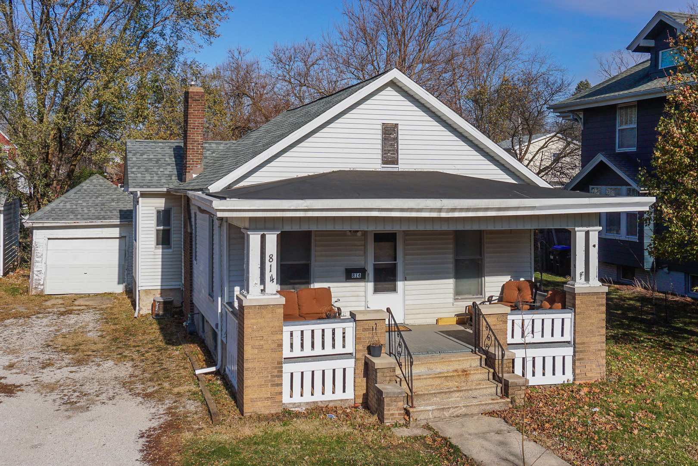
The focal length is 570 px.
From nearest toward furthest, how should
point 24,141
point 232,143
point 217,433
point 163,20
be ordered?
1. point 217,433
2. point 232,143
3. point 24,141
4. point 163,20

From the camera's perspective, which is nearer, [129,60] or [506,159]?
[506,159]

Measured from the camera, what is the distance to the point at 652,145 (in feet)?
61.4

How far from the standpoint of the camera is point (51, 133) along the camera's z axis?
25.5 metres

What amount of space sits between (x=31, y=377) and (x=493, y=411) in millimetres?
8604

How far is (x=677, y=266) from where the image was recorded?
18328 millimetres

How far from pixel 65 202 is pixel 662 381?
1945 cm

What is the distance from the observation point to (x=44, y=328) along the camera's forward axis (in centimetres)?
1512

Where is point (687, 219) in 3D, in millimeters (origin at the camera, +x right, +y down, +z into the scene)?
(6692, -259, 11188)

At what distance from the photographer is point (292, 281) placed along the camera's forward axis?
37.2ft

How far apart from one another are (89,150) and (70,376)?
2348cm

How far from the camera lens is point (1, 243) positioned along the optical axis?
22.2 metres

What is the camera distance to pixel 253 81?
42.1 meters

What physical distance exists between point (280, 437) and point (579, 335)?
217 inches

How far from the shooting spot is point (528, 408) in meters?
8.82

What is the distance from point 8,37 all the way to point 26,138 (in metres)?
5.24

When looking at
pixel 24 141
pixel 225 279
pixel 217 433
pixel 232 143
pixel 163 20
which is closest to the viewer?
pixel 217 433

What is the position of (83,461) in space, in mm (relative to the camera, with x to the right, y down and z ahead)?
(-3350, 2876, 7156)

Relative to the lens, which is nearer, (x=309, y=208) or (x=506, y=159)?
(x=309, y=208)

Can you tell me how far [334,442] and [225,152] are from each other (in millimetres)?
10886

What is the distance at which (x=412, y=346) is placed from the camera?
1003cm

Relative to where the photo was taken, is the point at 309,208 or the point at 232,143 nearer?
the point at 309,208

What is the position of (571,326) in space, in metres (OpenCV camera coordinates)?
(3.90, 1.63, 9.92)
